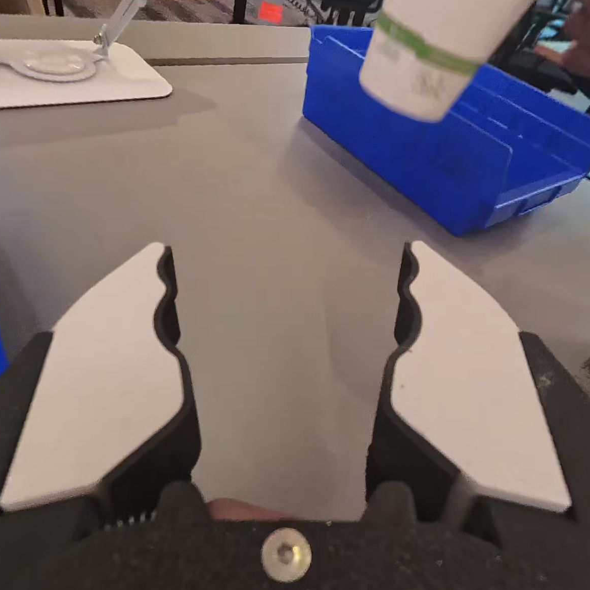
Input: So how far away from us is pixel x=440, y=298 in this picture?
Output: approx. 9.9cm
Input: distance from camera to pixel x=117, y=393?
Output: approx. 7.5cm
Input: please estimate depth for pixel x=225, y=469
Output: approx. 20.9cm
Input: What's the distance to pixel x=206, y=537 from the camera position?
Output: approx. 5.2cm
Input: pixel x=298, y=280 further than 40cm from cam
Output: no
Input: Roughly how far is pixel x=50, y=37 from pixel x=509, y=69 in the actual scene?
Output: approx. 254.1cm
